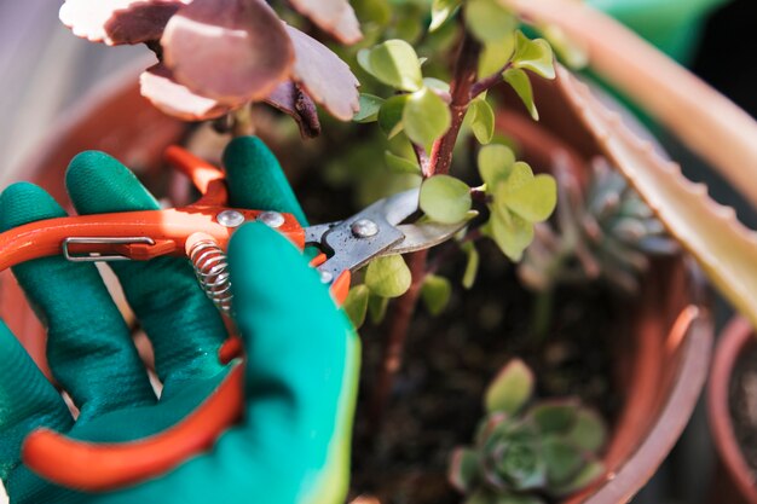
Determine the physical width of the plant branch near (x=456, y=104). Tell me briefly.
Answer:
Edge to edge, the plant branch near (x=456, y=104) spans 0.006 m.
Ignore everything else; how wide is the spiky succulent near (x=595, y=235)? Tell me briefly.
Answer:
The spiky succulent near (x=595, y=235) is roughly 0.072 m across.
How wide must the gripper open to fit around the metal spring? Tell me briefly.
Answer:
The metal spring has a width of 0.011 m.
